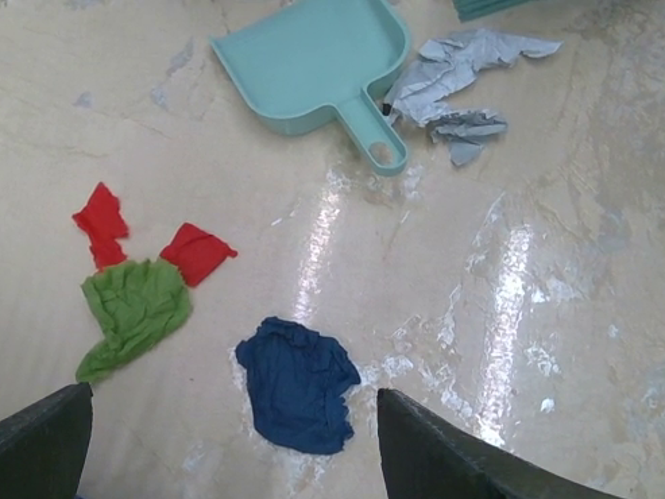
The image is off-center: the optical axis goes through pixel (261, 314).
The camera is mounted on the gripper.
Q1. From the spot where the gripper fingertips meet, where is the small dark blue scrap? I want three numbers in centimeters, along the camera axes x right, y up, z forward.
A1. [3.7, -1.7, 23.2]

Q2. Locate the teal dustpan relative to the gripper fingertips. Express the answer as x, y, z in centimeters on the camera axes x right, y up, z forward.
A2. [5.0, 23.3, 29.3]

